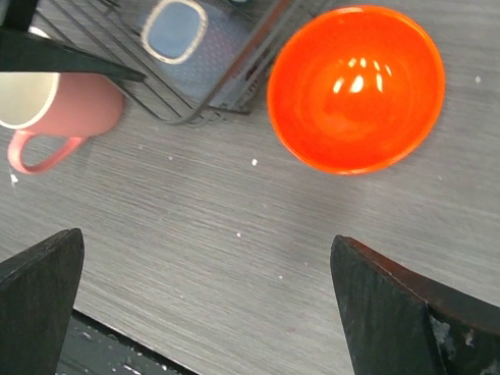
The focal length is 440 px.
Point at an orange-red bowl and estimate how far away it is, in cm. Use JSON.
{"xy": [354, 93], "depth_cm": 31.3}
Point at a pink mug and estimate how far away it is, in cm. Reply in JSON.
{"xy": [28, 100], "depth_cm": 38.6}
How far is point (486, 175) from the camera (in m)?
0.304
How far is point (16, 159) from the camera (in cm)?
36.5
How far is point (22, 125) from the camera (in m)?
0.344
